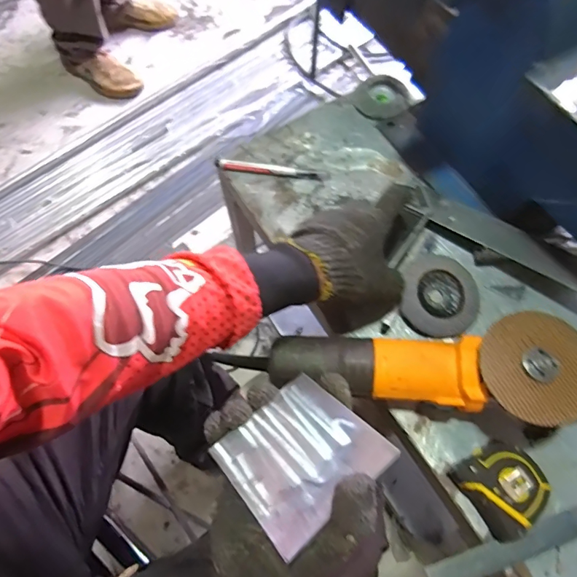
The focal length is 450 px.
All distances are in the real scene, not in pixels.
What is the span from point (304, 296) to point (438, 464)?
220mm

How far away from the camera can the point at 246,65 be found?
1.320 m

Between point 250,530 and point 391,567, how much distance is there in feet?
2.272

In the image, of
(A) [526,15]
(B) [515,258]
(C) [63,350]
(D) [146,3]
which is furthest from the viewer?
(D) [146,3]

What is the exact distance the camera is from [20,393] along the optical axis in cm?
27.7

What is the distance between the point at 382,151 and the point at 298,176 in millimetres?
123

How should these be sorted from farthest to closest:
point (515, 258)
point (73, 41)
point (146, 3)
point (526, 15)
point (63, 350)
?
point (146, 3)
point (73, 41)
point (515, 258)
point (526, 15)
point (63, 350)

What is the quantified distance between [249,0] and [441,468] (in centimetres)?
149.6

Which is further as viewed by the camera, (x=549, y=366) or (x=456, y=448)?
(x=456, y=448)

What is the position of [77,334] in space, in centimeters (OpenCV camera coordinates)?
(-13.0, 2.8, 28.0)

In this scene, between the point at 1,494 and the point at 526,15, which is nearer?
the point at 526,15

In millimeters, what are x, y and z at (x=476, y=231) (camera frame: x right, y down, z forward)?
(222, -68, 525)

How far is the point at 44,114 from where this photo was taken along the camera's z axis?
129.6 centimetres

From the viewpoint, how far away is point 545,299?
50.5 centimetres

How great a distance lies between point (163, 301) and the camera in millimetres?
314

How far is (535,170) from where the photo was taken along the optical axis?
0.451m

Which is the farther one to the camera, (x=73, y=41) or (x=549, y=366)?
(x=73, y=41)

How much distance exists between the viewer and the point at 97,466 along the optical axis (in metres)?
0.484

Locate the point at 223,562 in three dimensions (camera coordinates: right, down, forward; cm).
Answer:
(-4.6, 19.3, 31.9)

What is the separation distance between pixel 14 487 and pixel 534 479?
1.605 feet

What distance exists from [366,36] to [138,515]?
4.489 ft

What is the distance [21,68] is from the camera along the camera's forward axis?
1.343m

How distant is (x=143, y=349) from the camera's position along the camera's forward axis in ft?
1.009
